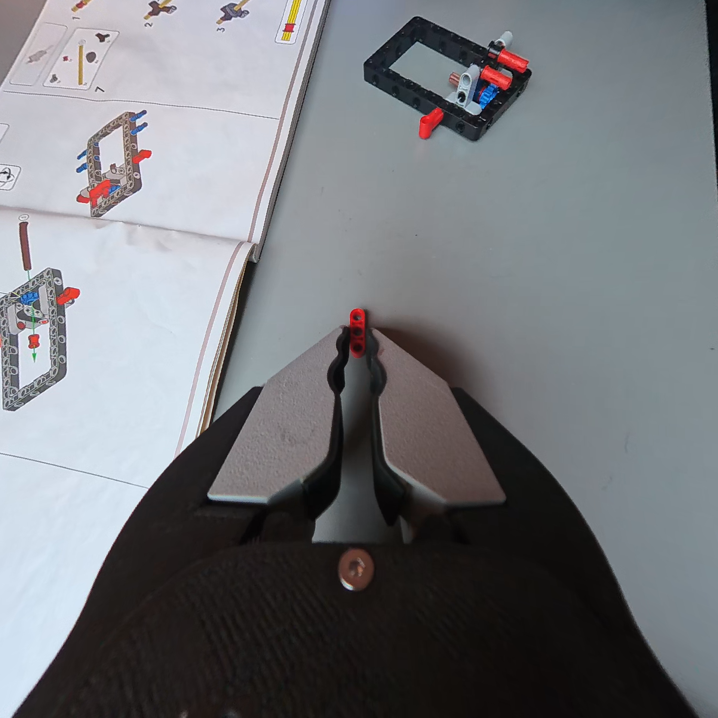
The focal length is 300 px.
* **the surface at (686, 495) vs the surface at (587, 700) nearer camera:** The surface at (587, 700)
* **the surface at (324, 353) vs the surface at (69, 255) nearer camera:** The surface at (324, 353)
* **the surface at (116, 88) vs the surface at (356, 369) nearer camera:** The surface at (356, 369)
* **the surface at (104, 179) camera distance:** 17.4cm
